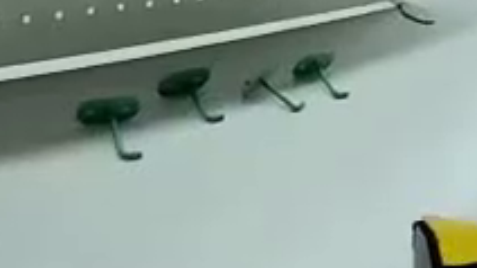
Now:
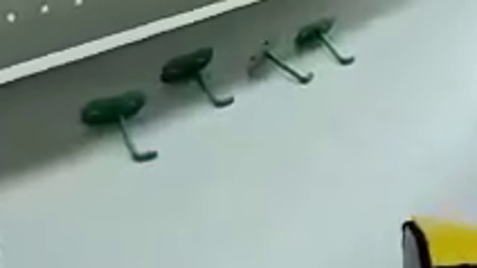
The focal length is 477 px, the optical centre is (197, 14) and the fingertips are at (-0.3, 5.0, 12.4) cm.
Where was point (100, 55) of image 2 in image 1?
[104, 65]
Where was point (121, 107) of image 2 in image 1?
[114, 110]
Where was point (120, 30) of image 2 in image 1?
[127, 45]
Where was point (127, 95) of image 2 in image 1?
[121, 99]
